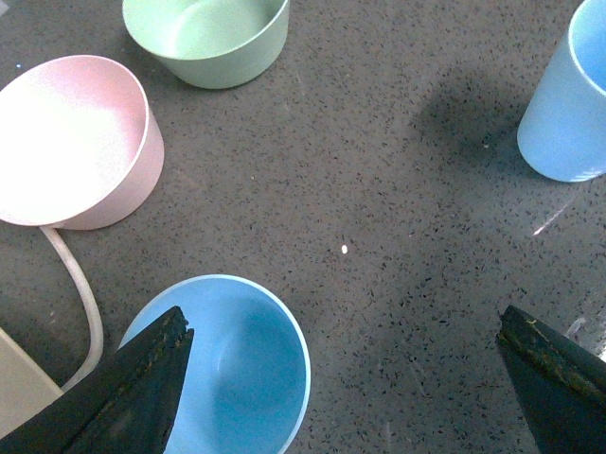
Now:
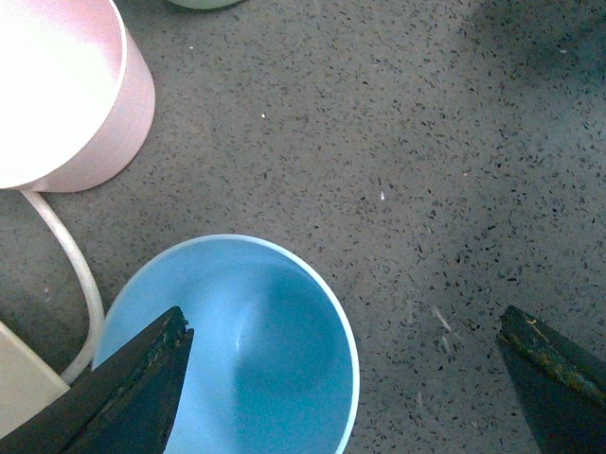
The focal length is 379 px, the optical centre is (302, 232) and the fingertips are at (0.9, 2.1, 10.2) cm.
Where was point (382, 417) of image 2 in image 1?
[335, 432]
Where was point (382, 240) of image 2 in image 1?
[342, 285]
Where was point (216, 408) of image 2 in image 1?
[198, 415]
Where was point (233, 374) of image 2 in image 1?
[213, 390]
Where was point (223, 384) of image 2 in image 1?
[205, 398]
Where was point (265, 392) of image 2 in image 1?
[238, 407]
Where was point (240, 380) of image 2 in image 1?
[218, 396]
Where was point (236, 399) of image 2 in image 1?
[214, 411]
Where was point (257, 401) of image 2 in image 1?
[230, 414]
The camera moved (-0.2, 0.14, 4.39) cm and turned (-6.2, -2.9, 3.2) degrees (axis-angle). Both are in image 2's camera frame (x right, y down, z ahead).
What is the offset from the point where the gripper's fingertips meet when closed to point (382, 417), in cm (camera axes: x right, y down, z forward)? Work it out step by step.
Same point in image 1: (335, 432)
Lens distortion: small
Without the rotation = (335, 432) rotated by (6.2, 2.9, -3.2) degrees = (362, 381)
Disparity in y = 381 - 417 = -36 px
Pixels from centre = 381 - 232 = 149 px
Depth = (focal length · move down - pixels from centre · move ahead) / disparity = (379 · 0.14 - 149 · 4.39) / (-36) = (53.06 - 654.11) / (-36) = -601.05 / (-36) = 16.7 cm
Right of the camera = (x - centre x) · depth / focal length = (382 - 302) · 16.7 / 379 = 3.5 cm
Down from the camera = (y - centre y) · depth / focal length = (417 - 232) · 16.7 / 379 = 8.2 cm
From the fingertips = (right, down, depth) - fingertips = (3.5, 8.2, 16.7) - (0.9, 2.1, 10.2) = (2.6, 6.1, 6.5) cm
Between the fingers? no
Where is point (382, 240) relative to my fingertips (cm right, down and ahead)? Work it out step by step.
Same point in image 1: (342, 285)
Lens distortion: small
Without the rotation = (342, 285) rotated by (6.2, 2.9, -3.2) degrees = (363, 241)
Disparity in x = 363 - 382 = -19 px
Pixels from centre = 363 - 302 = 61 px
Depth = (focal length · move right - pixels from centre · move ahead) / disparity = (379 · (-0.2) - 61 · 4.39) / (-19) = (-75.8 - 267.79) / (-19) = -343.59 / (-19) = 18.1 cm
Right of the camera = (x - centre x) · depth / focal length = (382 - 302) · 18.1 / 379 = 3.8 cm
Down from the camera = (y - centre y) · depth / focal length = (240 - 232) · 18.1 / 379 = 0.4 cm
From the fingertips = (right, down, depth) - fingertips = (3.8, 0.4, 18.1) - (0.9, 2.1, 10.2) = (2.9, -1.7, 7.9) cm
Between the fingers? no
